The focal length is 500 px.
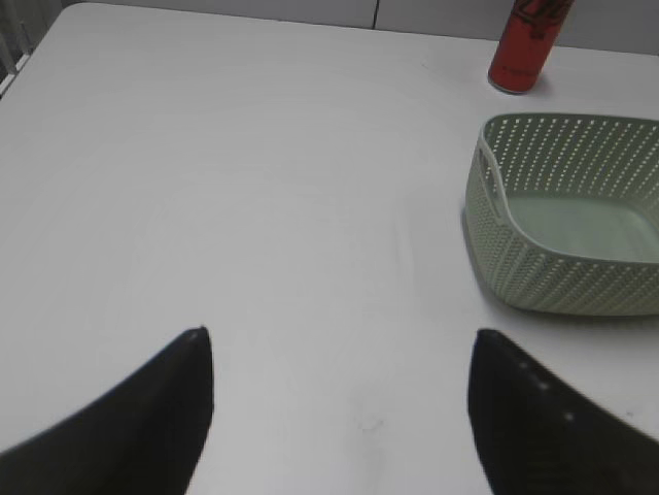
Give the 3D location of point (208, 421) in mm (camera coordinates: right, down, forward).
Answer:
(-28, 43, 116)

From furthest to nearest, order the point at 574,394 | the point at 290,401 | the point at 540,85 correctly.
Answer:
the point at 540,85 → the point at 290,401 → the point at 574,394

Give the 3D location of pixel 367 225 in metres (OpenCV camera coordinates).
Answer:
(0.032, -0.005, 0.432)

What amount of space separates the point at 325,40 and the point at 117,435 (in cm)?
64.8

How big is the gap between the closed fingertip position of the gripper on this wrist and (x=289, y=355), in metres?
0.230

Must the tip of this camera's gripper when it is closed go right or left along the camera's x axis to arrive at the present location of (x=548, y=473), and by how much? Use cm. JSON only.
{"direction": "right", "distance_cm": 3.2}

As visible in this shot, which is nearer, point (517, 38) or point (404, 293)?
point (404, 293)

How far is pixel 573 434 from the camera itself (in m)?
0.076

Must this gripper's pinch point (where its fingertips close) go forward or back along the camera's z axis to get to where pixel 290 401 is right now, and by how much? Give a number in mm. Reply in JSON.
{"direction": "forward", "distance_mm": 202}

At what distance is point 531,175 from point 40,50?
0.562m

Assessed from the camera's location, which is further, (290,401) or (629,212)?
(629,212)

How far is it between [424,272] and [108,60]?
1.460 feet

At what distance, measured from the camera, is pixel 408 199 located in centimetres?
46.2

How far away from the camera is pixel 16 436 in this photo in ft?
0.990

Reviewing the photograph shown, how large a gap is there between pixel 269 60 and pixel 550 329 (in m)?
0.438

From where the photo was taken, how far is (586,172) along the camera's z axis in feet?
1.568

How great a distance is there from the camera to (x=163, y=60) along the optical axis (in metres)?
0.600

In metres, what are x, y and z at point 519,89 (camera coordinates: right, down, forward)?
(0.231, -0.172, 0.621)

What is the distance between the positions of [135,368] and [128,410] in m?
0.277

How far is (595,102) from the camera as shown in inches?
24.72

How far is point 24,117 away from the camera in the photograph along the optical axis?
50.6cm

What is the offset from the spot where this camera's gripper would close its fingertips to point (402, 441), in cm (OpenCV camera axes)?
(4.2, 9.7, 19.1)

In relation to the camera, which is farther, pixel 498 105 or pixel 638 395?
pixel 498 105

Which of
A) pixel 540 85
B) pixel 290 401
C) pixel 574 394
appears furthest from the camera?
pixel 540 85

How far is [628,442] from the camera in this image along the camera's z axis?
7.3 cm

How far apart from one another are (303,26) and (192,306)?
45.7 cm

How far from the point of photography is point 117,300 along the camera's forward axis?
1.209 ft
